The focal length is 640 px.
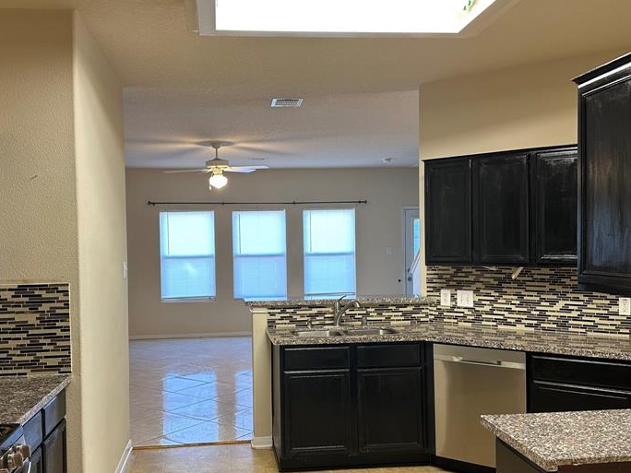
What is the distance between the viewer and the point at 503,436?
2.25 m

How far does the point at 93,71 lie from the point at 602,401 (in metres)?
3.39

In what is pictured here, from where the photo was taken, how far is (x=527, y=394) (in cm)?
383

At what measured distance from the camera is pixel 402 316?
4.93m

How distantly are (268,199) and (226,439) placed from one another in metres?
5.88

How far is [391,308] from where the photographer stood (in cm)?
494

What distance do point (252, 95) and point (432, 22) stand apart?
231cm

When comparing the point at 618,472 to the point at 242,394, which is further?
the point at 242,394

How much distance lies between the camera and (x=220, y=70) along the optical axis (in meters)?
4.38

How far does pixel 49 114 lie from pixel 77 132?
15cm

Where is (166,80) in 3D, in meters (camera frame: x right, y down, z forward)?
(-1.07, -1.11, 4.58)

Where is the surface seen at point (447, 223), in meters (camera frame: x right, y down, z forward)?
(0.94, -0.09, 4.57)

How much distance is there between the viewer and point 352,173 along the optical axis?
10669mm

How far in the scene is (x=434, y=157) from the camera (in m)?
4.87

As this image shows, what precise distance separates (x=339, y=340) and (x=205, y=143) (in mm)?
3968

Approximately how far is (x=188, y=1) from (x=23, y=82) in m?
1.01

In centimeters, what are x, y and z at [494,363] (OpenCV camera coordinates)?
(110, 79, 395)

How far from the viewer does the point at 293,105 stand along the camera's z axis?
18.5 feet

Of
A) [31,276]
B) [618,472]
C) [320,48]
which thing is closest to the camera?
[618,472]

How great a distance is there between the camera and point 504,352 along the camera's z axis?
3.91 meters

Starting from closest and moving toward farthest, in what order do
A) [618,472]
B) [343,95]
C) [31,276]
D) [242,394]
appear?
[618,472] < [31,276] < [343,95] < [242,394]

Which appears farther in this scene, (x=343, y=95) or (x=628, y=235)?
(x=343, y=95)
